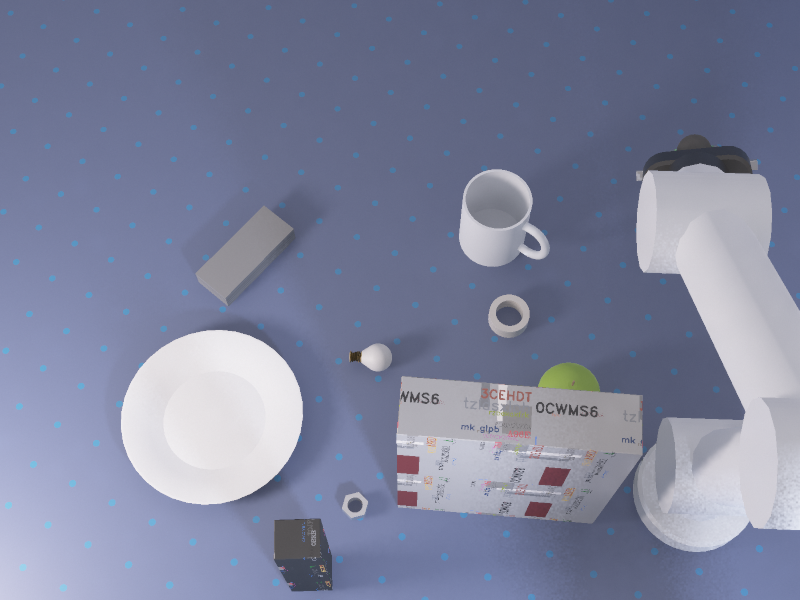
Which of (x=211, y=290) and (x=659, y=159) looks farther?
(x=211, y=290)

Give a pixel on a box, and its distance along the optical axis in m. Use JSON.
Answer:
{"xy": [514, 448], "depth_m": 1.010}

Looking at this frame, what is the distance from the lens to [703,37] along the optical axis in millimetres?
1506

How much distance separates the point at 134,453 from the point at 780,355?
27.93 inches

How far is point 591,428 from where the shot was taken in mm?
1004

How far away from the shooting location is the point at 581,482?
1.10m

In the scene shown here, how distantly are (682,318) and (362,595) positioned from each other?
49.1cm

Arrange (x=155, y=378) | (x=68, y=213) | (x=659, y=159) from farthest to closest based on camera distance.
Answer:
(x=68, y=213), (x=155, y=378), (x=659, y=159)

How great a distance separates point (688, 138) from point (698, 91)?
206mm

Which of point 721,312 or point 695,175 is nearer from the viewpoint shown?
point 721,312

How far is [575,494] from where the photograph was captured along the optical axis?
1144 millimetres

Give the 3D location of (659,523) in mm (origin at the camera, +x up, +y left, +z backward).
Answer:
(-238, -276, -1222)

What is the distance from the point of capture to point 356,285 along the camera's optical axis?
1.37 meters

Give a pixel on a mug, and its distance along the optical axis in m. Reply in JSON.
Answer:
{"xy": [499, 210], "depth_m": 1.403}

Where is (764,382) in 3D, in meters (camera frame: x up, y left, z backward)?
(-0.064, -0.282, -0.888)

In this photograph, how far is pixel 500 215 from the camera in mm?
1400

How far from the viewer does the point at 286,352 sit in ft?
4.38

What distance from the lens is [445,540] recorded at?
1251 millimetres

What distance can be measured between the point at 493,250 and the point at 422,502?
30.6 centimetres
